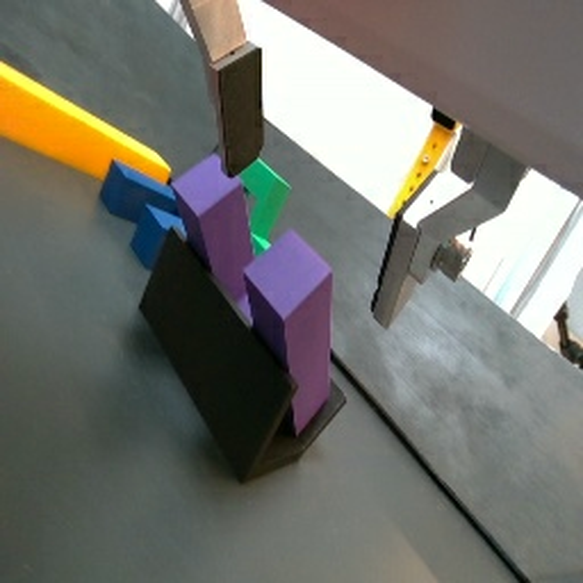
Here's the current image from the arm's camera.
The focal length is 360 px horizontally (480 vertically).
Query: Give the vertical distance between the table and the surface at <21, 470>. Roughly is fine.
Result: Measured up from the table, the surface at <21, 470> is at 0 inches.
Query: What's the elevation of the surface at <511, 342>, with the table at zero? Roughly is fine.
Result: Relative to the table, the height of the surface at <511, 342> is 5 inches.
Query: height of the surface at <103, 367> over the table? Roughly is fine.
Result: The surface at <103, 367> is 0 inches above the table.
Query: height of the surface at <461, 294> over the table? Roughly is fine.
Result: The surface at <461, 294> is 5 inches above the table.
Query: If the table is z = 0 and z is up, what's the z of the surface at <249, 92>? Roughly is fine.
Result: The surface at <249, 92> is 5 inches above the table.
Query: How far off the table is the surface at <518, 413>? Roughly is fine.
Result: The surface at <518, 413> is 3 inches above the table.
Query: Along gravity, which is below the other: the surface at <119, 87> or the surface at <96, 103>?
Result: Of the surface at <119, 87> and the surface at <96, 103>, the surface at <96, 103> is lower.
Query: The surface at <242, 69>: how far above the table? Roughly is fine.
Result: The surface at <242, 69> is 5 inches above the table.
